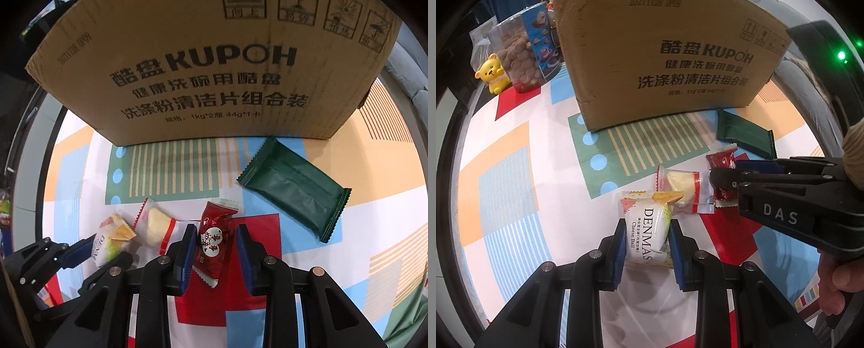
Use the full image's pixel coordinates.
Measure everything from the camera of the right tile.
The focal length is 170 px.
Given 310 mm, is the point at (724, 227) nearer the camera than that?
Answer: yep
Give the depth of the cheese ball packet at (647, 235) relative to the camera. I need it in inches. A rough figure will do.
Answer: It's 4 in away.
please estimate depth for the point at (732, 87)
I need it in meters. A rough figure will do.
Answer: About 0.15 m from the camera.
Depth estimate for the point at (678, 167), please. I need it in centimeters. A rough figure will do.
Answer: Depth: 16 cm.
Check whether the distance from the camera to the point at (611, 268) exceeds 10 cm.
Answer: nope
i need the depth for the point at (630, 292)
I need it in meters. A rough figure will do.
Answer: Close to 0.12 m.
